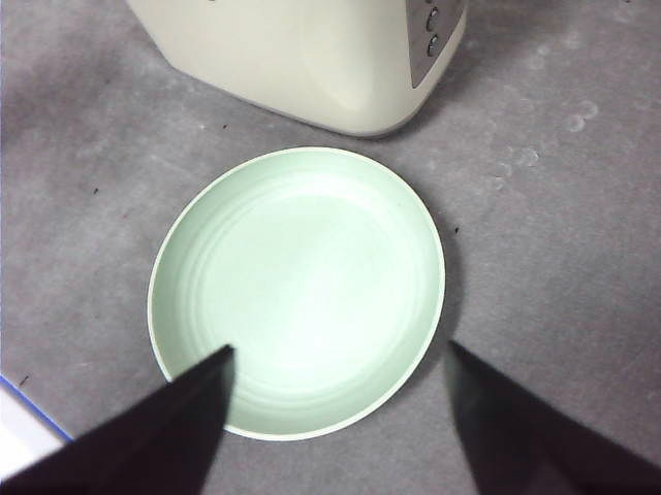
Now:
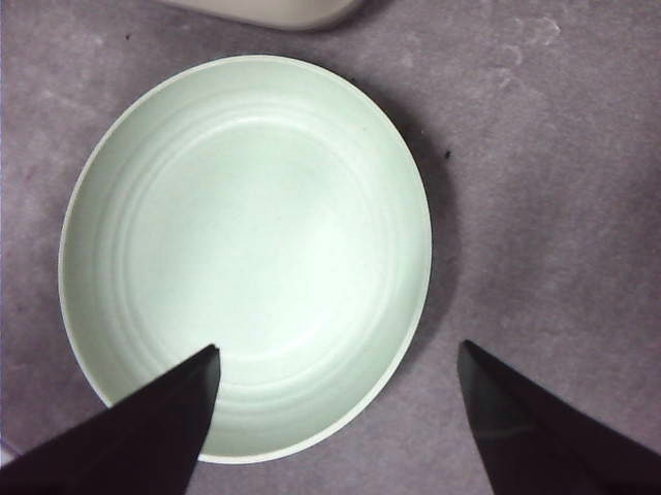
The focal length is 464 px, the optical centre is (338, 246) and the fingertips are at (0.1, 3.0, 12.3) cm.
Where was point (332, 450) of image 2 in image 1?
[350, 446]
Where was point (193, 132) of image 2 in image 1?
[269, 195]
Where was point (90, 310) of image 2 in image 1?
[168, 317]
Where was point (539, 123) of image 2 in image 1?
[522, 215]
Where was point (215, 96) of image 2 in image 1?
[290, 172]
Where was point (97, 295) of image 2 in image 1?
[174, 307]
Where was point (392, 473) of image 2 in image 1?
[400, 468]
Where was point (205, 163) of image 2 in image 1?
[274, 218]
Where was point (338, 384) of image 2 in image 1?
[362, 390]
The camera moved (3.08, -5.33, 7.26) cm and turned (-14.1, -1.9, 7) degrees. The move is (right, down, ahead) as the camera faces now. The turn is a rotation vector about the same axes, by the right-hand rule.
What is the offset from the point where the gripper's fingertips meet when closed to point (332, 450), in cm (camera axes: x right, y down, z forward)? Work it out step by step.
Match in image 1: (350, 446)
Lens distortion: small
Without the rotation = (350, 446) rotated by (14.1, 1.9, -7) degrees = (380, 318)
Shift in y = 318 - 450 = -132 px
Pixels from centre = 318 - 246 = 72 px
Depth = (focal length * move down - pixels from centre * move ahead) / shift = (464 * (-5.33) - 72 * 7.26) / (-132) = (-2473.12 - 522.72) / (-132) = -2995.84 / (-132) = 22.7 cm
Right of the camera = (x - centre x) * depth / focal length = (332 - 338) * 22.7 / 464 = -0.3 cm
Down from the camera = (y - centre y) * depth / focal length = (450 - 246) * 22.7 / 464 = 10.0 cm
From the fingertips = (right, down, depth) - fingertips = (-0.3, 10.0, 22.7) - (0.1, 3.0, 12.3) = (-0.4, 7.0, 10.4) cm
If I closed now, would that point be between the fingertips? no
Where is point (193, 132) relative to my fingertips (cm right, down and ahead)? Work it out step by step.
Match in image 1: (269, 195)
Lens distortion: small
Without the rotation = (269, 195) rotated by (14.1, 1.9, -7) degrees = (268, 83)
Shift in x = 268 - 193 = 75 px
Pixels from centre = 268 - 338 = -70 px
Depth = (focal length * move right - pixels from centre * move ahead) / shift = (464 * 3.08 - (-70) * 7.26) / 75 = (1429.12 - (-508.2)) / 75 = 1937.32 / 75 = 25.8 cm
Right of the camera = (x - centre x) * depth / focal length = (193 - 338) * 25.8 / 464 = -8.1 cm
Down from the camera = (y - centre y) * depth / focal length = (132 - 246) * 25.8 / 464 = -6.3 cm
From the fingertips = (right, down, depth) - fingertips = (-8.1, -6.3, 25.8) - (0.1, 3.0, 12.3) = (-8.2, -9.3, 13.5) cm
If I closed now, would that point be between the fingertips? no
